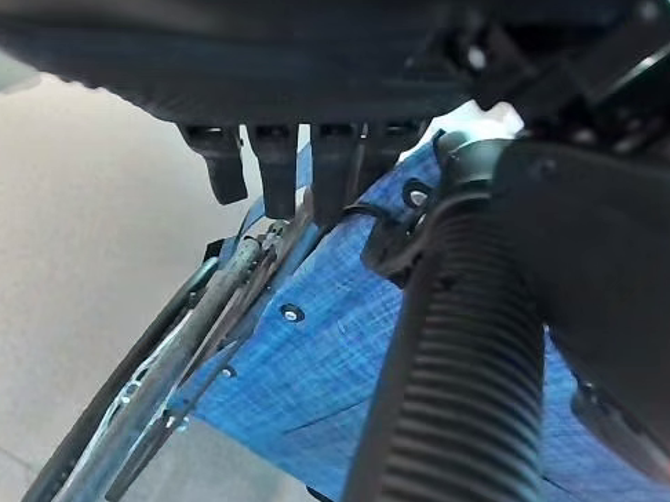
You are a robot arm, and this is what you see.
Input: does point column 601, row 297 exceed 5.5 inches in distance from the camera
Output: Nope.
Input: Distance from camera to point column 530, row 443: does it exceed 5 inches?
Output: Nope.
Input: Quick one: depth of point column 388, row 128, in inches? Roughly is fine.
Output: 4
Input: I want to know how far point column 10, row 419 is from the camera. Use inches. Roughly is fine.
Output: 22
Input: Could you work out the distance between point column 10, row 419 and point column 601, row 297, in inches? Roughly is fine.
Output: 30
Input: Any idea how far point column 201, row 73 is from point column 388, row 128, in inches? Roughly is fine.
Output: 2
